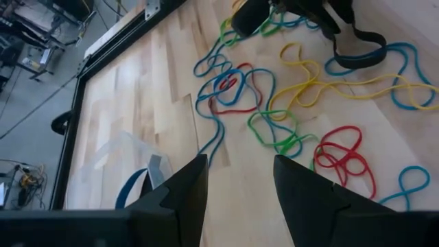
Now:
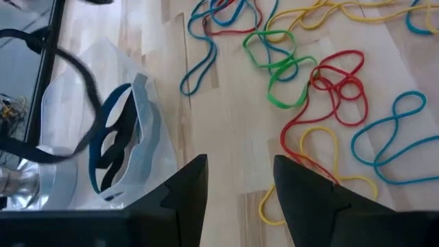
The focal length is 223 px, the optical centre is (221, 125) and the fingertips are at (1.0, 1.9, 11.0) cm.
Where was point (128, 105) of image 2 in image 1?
[145, 187]
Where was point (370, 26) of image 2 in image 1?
[360, 103]
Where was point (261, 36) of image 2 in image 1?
[264, 115]
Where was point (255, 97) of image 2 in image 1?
[265, 175]
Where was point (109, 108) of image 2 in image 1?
[127, 191]
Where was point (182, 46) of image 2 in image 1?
[192, 126]
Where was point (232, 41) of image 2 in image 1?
[237, 120]
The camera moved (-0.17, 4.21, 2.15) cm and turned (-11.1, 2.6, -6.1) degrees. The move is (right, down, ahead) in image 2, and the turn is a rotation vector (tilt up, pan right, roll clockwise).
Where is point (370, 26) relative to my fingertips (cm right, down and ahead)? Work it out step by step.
In image 1: (360, 103)
Lens distortion: small
Without the rotation = (360, 103) rotated by (11.1, -2.6, 6.1) degrees = (354, 74)
Shift in y = 74 - 26 = 48 px
Pixels from centre = 74 - 125 = -51 px
Depth = (focal length * move down - pixels from centre * move ahead) / shift = (223 * 4.21 - (-51) * 2.15) / 48 = (938.83 - (-109.65)) / 48 = 1048.48 / 48 = 21.8 cm
Right of the camera ≈ 14.7 cm
Down from the camera ≈ -9.9 cm
From the fingertips = (right, down, depth) - fingertips = (14.7, -9.9, 21.8) - (1.0, 1.9, 11.0) = (13.7, -11.8, 10.8) cm
Is that point where the fingertips would close? no
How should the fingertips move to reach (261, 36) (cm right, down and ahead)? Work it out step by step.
In image 1: (264, 115)
Lens distortion: small
Without the rotation = (264, 115) rotated by (11.1, -2.6, 6.1) degrees = (258, 75)
Shift in y = 75 - 36 = 39 px
Pixels from centre = 75 - 125 = -50 px
Depth = (focal length * move down - pixels from centre * move ahead) / shift = (223 * 4.21 - (-50) * 2.15) / 39 = (938.83 - (-107.5)) / 39 = 1046.33 / 39 = 26.8 cm
Right of the camera ≈ 4.9 cm
Down from the camera ≈ -10.9 cm
From the fingertips = (right, down, depth) - fingertips = (4.9, -10.9, 26.8) - (1.0, 1.9, 11.0) = (3.9, -12.8, 15.8) cm
Is that point where the fingertips would close? no
